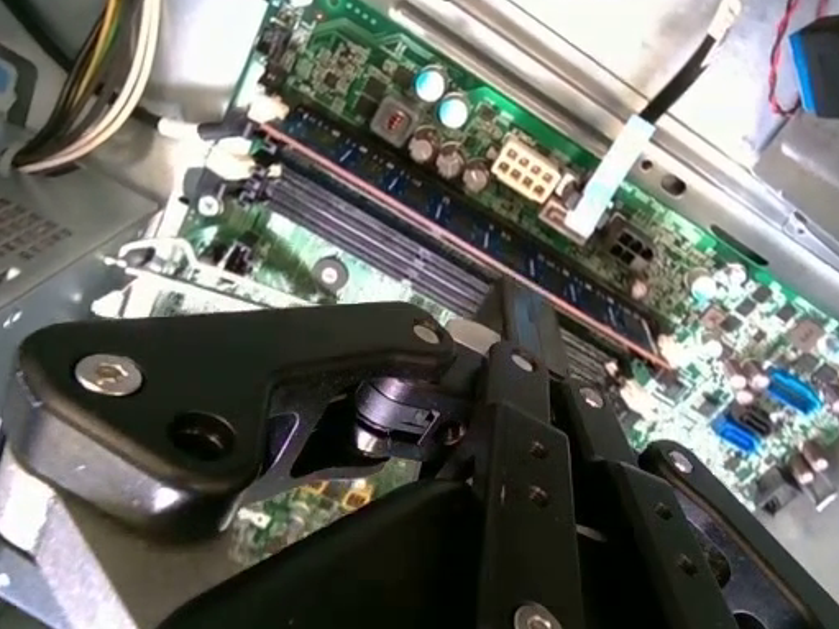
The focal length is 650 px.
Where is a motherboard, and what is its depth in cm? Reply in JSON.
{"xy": [403, 183], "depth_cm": 18.7}
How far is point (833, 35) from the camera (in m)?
0.152
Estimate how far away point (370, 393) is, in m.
0.106
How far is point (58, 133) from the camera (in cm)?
19.0
